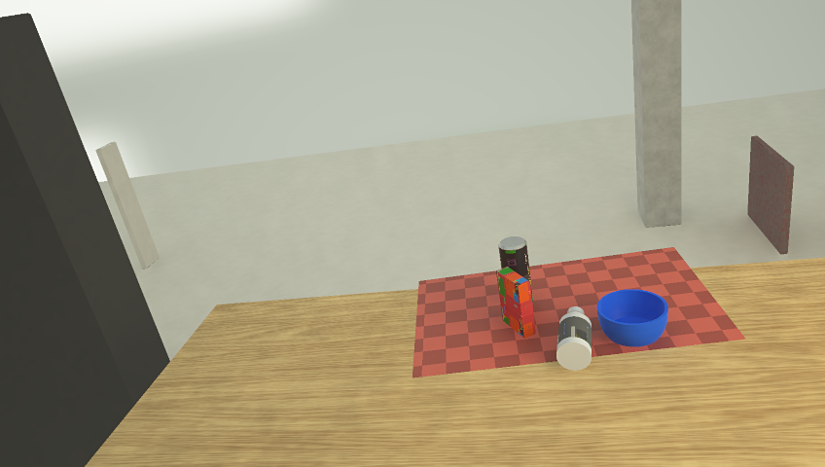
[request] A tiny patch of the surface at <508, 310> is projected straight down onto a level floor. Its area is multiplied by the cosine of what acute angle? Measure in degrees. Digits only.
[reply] 90
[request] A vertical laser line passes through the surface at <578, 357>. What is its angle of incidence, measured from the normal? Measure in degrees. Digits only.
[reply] 90
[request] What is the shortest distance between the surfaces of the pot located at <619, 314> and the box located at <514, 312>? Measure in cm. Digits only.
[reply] 10.8
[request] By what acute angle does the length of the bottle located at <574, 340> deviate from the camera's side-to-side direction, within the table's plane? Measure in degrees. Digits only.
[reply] 75
